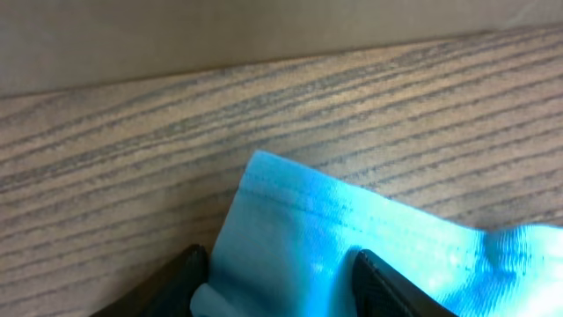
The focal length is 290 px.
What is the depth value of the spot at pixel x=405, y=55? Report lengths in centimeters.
12.5

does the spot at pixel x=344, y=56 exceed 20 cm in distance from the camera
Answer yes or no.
no

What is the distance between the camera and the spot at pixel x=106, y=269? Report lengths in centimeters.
9.8

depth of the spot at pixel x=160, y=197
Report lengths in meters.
0.105

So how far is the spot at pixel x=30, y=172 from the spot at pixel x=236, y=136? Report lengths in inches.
3.1

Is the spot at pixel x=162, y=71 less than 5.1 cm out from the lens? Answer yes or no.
no

